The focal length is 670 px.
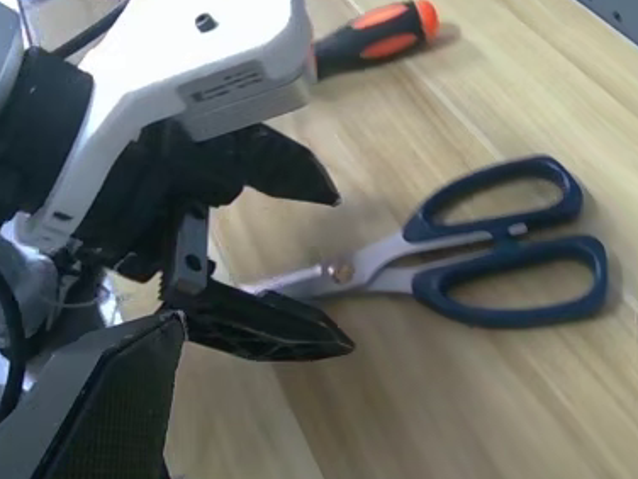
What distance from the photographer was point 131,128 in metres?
0.184

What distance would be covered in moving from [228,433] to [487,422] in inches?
4.05

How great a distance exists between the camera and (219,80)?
0.583 ft

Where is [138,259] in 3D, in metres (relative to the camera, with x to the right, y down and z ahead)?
(-0.060, 0.007, 0.226)

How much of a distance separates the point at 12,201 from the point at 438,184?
191mm

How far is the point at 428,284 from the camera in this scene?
27.7 centimetres

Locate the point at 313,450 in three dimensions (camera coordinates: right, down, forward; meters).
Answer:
(-0.002, 0.082, 0.255)

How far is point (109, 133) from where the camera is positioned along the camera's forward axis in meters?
0.183

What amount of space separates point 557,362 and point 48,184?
0.188 metres

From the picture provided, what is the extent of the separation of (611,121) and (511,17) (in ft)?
0.318

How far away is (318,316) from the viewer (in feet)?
0.781

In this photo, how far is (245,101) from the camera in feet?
0.615

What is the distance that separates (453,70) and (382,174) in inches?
3.09

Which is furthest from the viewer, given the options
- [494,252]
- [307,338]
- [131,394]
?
[494,252]

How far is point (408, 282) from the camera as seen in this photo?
28.4 centimetres

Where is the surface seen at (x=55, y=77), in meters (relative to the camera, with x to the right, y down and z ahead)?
(-0.073, -0.045, 0.192)

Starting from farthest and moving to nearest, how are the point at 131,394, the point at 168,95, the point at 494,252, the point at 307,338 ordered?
the point at 494,252, the point at 307,338, the point at 168,95, the point at 131,394

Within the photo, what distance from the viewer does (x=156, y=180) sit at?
20.6 centimetres

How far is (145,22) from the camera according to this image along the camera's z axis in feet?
0.629

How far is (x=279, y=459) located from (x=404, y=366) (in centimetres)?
6.1

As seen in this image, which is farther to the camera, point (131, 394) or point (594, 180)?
point (594, 180)

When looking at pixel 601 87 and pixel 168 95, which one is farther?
pixel 601 87

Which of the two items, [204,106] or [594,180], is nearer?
[204,106]
